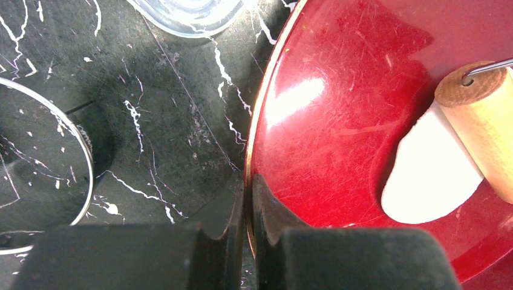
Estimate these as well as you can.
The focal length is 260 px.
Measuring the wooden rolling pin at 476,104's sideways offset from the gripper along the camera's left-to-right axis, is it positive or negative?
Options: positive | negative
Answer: positive
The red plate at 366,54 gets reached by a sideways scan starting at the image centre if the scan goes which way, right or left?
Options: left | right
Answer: right
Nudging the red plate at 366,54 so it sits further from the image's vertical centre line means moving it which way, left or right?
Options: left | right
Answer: right
